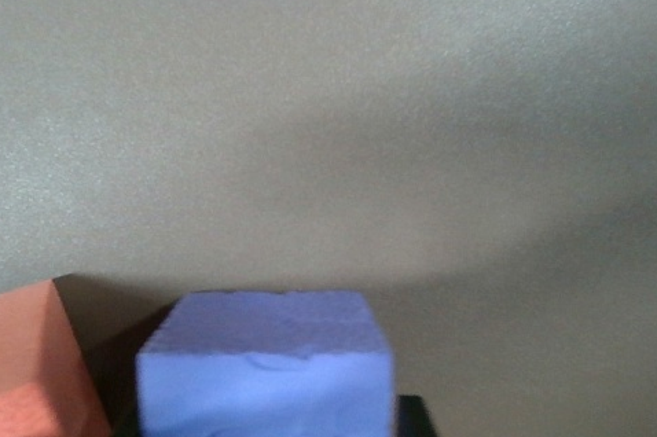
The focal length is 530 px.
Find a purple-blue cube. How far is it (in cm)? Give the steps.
Location: (265, 388)
Edge pixels: (142, 423), (389, 423)
Span in pixels = 389 - 142 = 247 px
Real span ≈ 5.6 cm
Depth = focal length × real span / span in pixels = 530 × 5.6 / 247 = 12.0 cm
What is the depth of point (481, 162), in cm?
17.6
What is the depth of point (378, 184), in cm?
17.6
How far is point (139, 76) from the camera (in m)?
0.167
